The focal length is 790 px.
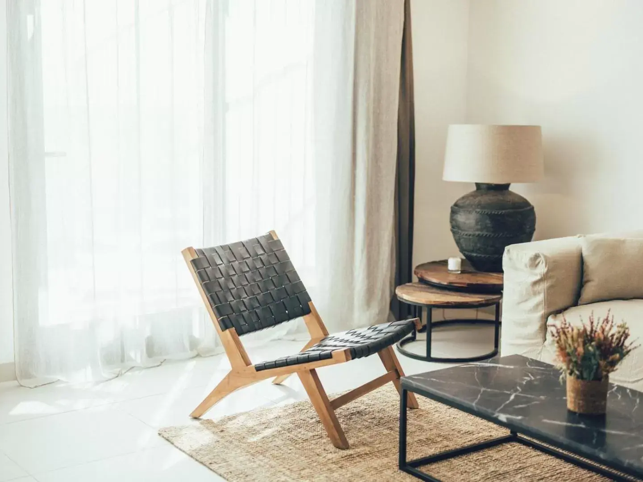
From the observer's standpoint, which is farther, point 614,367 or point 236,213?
point 236,213

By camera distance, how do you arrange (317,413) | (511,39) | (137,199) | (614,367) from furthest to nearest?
(511,39), (137,199), (317,413), (614,367)

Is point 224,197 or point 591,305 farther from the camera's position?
point 224,197

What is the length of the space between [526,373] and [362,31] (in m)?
2.38

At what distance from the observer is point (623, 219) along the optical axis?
4.14m

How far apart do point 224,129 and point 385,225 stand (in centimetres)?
116

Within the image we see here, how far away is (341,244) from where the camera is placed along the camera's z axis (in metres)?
4.51

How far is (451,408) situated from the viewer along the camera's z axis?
330 centimetres

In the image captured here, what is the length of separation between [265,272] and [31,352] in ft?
3.80

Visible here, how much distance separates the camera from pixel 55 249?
3610 millimetres

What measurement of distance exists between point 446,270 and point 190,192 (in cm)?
144

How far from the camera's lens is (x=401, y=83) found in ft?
15.3

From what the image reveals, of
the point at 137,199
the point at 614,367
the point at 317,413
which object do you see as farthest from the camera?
the point at 137,199

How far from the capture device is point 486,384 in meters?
2.59

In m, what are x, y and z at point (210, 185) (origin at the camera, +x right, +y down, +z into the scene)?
(-0.56, -0.28, 4.02)

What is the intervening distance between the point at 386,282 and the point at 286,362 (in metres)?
1.88

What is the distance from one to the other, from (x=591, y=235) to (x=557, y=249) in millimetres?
297

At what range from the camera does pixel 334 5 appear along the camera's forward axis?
14.2 feet

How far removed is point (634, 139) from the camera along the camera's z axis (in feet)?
13.3

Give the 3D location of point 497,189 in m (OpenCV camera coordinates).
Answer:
(0.96, -0.28, 4.34)

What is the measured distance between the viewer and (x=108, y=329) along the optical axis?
381cm

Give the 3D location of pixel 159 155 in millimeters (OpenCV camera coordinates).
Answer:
(-785, -417, 3852)
